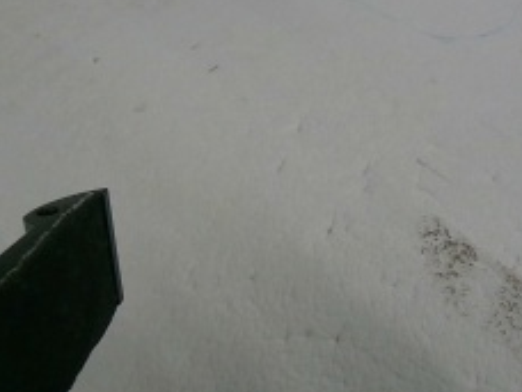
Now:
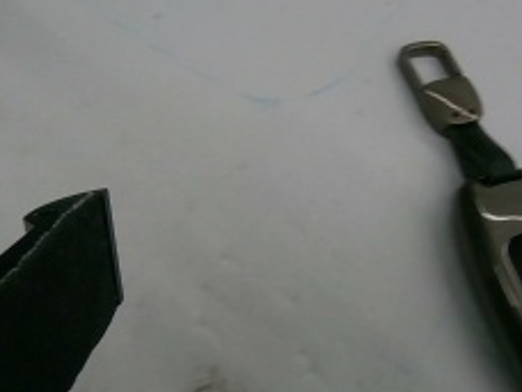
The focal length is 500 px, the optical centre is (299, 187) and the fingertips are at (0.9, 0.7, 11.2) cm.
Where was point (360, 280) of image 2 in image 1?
out of view
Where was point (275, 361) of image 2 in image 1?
[488, 219]
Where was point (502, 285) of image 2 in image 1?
out of view
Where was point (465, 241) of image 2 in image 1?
out of view
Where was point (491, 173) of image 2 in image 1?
out of view
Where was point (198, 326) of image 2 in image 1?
[417, 189]
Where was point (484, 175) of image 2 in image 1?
out of view
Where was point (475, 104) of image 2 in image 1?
out of view
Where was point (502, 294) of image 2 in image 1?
out of view
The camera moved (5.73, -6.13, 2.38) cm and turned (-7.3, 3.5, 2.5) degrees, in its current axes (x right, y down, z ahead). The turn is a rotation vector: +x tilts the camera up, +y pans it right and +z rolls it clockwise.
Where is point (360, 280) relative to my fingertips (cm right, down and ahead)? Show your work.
In image 1: out of view, so can't triangulate
Depth ≈ 15.3 cm
Right of the camera = (x - centre x) × depth / focal length = (360 - 299) × 15.3 / 500 = 1.9 cm
Down from the camera = (y - centre y) × depth / focal length = (280 - 187) × 15.3 / 500 = 2.8 cm
From the fingertips = (right, down, depth) - fingertips = (1.9, 2.8, 15.3) - (0.9, 0.7, 11.2) = (1.0, 2.1, 4.1) cm
Would closing now pinch that exact spot? no
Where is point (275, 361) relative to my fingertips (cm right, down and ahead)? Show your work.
In image 1: (488, 219)
Lens distortion: small
With the camera's turn undone = (488, 219) rotated by (7.3, -3.5, -2.5) degrees = (454, 148)
Parallax in y = 148 - 361 = -213 px
Pixels from centre = 148 - 187 = -39 px
Depth = (focal length × move down - pixels from centre × move ahead) / parallax = (500 × (-6.13) - (-39) × 2.38) / (-213) = (-3065 - (-92.82)) / (-213) = -2972.18 / (-213) = 14.0 cm
Right of the camera = (x - centre x) × depth / focal length = (275 - 299) × 14.0 / 500 = -0.7 cm
Down from the camera = (y - centre y) × depth / focal length = (361 - 187) × 14.0 / 500 = 4.9 cm
From the fingertips = (right, down, depth) - fingertips = (-0.7, 4.9, 14.0) - (0.9, 0.7, 11.2) = (-1.6, 4.2, 2.8) cm
Would closing now pinch that exact spot? no
